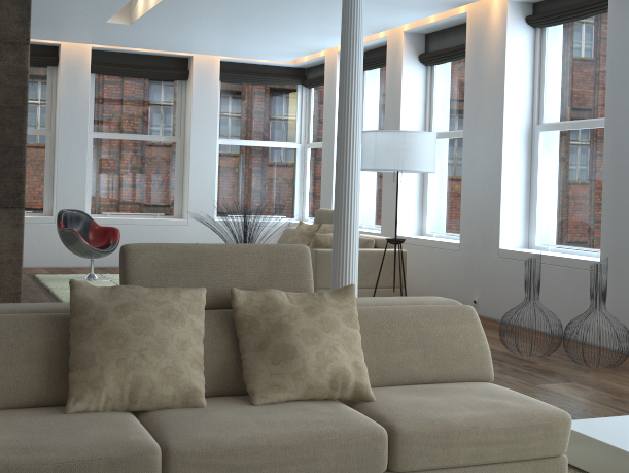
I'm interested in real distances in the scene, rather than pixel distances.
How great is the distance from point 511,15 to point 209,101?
560 cm

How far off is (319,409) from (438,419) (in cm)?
42

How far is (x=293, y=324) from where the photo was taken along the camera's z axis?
350cm

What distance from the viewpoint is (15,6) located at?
216 inches

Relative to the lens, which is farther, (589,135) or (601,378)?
(589,135)

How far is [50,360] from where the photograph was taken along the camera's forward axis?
326 centimetres

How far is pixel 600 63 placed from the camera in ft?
25.6

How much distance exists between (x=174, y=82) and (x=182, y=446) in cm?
1074

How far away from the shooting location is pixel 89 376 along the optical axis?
316cm

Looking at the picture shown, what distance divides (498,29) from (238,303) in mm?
5844

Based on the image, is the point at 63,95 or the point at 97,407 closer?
the point at 97,407

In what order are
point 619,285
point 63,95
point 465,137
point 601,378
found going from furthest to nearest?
point 63,95 → point 465,137 → point 619,285 → point 601,378

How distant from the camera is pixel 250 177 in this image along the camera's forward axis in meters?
13.6

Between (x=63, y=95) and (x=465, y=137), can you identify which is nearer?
(x=465, y=137)

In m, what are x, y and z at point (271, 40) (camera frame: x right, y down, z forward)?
(-0.54, -2.43, 11.24)

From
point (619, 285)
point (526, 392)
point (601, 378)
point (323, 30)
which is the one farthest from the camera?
point (323, 30)

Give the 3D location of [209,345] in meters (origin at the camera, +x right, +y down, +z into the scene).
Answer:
(-0.40, 0.41, 3.50)

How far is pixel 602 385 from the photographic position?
5.80m

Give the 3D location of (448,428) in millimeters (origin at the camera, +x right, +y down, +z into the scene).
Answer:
(471, 672, 3253)

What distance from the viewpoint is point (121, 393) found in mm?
3180

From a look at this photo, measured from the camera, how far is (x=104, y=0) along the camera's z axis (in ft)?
29.7

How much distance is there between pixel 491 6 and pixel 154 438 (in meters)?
6.74

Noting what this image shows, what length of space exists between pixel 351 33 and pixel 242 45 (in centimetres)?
593
